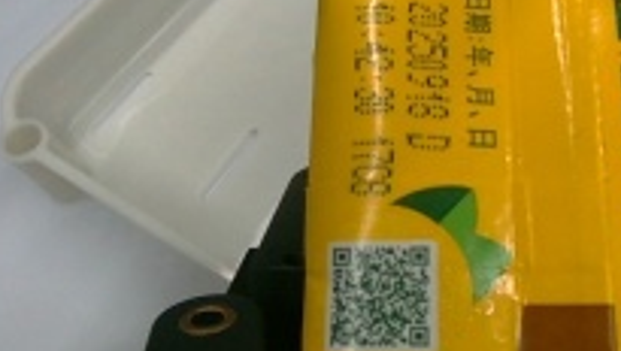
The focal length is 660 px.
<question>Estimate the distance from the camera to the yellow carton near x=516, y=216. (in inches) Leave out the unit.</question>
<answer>2.8</answer>
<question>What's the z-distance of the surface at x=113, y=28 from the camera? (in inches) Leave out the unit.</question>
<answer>11.2</answer>
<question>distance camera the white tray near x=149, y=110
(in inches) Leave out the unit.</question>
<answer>11.4</answer>
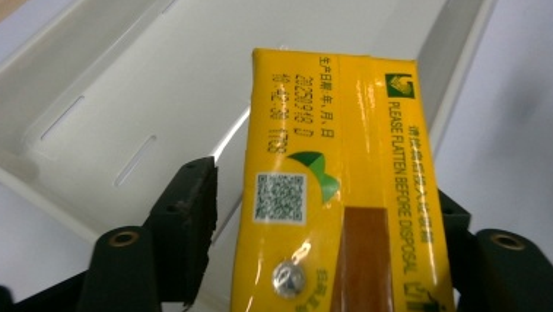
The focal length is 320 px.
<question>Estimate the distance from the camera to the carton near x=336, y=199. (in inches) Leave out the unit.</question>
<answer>2.5</answer>
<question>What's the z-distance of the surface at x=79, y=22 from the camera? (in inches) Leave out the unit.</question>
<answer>7.1</answer>
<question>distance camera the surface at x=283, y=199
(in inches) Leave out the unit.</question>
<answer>2.5</answer>
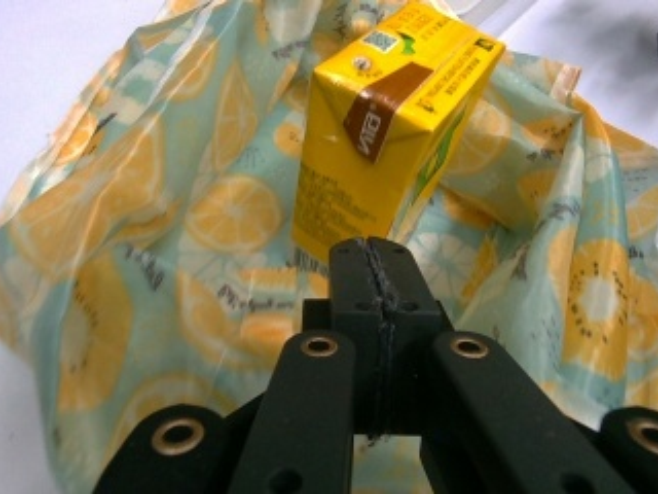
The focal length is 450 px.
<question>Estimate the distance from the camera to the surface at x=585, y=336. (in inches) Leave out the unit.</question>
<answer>5.2</answer>
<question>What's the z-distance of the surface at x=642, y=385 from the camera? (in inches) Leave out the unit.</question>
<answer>7.0</answer>
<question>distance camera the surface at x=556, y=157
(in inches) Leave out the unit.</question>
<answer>7.9</answer>
